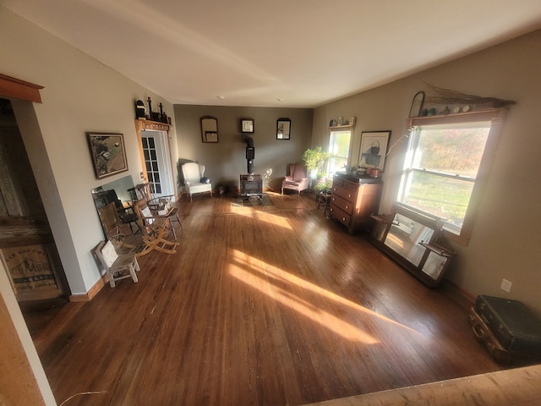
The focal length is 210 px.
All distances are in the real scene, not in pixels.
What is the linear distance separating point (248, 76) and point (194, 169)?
346cm

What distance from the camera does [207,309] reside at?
2.10 meters

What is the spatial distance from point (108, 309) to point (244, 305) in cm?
133

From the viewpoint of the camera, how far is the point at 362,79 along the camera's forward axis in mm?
3193

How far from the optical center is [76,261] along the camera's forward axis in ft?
6.84

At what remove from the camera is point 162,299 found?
224cm

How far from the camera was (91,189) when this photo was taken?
91.5 inches

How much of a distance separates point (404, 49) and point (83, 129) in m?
3.33

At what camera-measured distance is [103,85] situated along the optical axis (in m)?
2.56

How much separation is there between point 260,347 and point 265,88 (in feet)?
12.4

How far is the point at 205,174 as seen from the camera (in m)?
6.34

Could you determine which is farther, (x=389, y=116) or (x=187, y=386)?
(x=389, y=116)

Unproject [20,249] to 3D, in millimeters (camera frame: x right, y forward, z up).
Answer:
(-2387, 2033, -448)

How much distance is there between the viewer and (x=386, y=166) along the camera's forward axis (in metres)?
3.50

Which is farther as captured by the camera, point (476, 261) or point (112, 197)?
point (112, 197)

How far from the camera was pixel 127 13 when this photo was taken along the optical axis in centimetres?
152

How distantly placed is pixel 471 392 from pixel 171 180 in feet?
18.7

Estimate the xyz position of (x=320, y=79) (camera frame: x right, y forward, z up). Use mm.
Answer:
(761, 3219, 1860)

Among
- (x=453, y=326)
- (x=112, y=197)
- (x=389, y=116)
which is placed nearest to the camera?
(x=453, y=326)

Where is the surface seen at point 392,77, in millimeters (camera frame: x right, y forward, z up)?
(1732, 3018, 1780)

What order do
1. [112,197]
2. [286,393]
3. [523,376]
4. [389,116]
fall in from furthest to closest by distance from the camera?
[389,116] → [112,197] → [286,393] → [523,376]

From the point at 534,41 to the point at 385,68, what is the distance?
1.24 m

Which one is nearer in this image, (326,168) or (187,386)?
(187,386)
